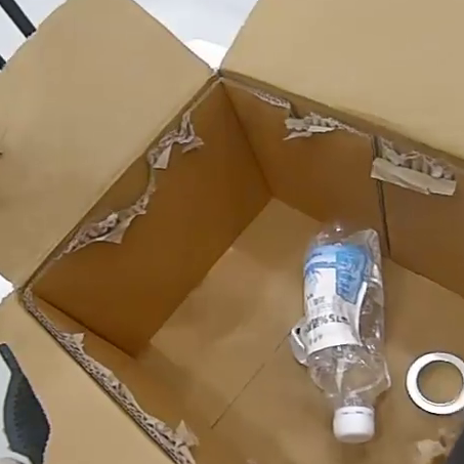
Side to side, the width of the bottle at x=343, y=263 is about 6.5 cm.
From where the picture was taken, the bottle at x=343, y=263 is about 39.5 cm away.
